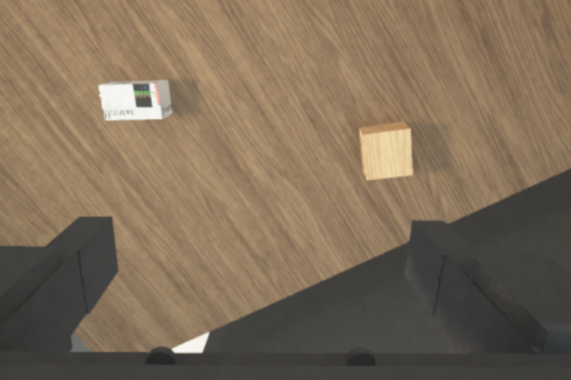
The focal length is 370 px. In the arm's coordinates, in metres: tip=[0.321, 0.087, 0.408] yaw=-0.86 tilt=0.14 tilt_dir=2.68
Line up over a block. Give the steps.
Block: at (386, 151)
Going straight down, the gripper lands at: (301, 95)
Error right in the image ≈ 0.098 m
Error up in the image ≈ -0.052 m
Image right, in the arm's axes = (cos(yaw), sin(yaw)) = (cos(-0.86), sin(-0.86)) = (0.652, -0.758)
Image up, in the arm's axes = (-sin(yaw), cos(yaw)) = (0.758, 0.652)
Move = error right · image right + error up · image up = 0.098 · (0.652, -0.758) + (-0.052) · (0.758, 0.652) = (0.024, -0.108) m
Goal = tip + move = (0.321, 0.087) + (0.024, -0.108) = (0.345, -0.021) m
Distance to move = √(0.024² + (-0.108)²) = 0.111 m
Lined up already (within 0.02 m)? 0.111 ≥ 0.02, so no
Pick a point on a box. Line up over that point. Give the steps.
Box: at (135, 100)
Going straight down, the gripper lands at: (301, 95)
Error right in the image ≈ -0.188 m
Error up in the image ≈ -0.007 m
Image right, in the arm's axes = (cos(yaw), sin(yaw)) = (cos(-0.86), sin(-0.86)) = (0.652, -0.758)
Image up, in the arm's axes = (-sin(yaw), cos(yaw)) = (0.758, 0.652)
Move = error right · image right + error up · image up = -0.188 · (0.652, -0.758) + (-0.007) · (0.758, 0.652) = (-0.128, 0.138) m
Goal = tip + move = (0.321, 0.087) + (-0.128, 0.138) = (0.193, 0.225) m
Distance to move = √((-0.128)² + 0.138²) = 0.188 m
Lined up already (within 0.02 m)? 0.188 ≥ 0.02, so no
